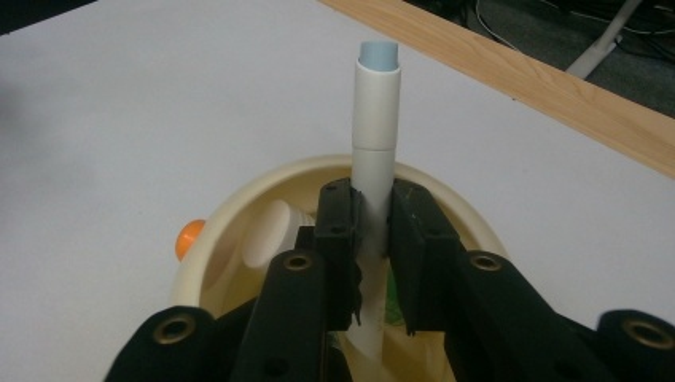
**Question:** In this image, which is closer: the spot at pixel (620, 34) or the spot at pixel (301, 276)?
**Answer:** The spot at pixel (301, 276)

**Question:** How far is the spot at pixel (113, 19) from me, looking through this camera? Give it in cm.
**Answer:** About 34.8 cm

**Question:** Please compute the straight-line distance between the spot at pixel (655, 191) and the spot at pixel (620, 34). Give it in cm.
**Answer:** About 163.5 cm

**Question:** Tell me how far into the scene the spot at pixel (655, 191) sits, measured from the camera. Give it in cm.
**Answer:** About 22.7 cm

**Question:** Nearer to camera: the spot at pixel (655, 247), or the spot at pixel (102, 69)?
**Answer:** The spot at pixel (655, 247)

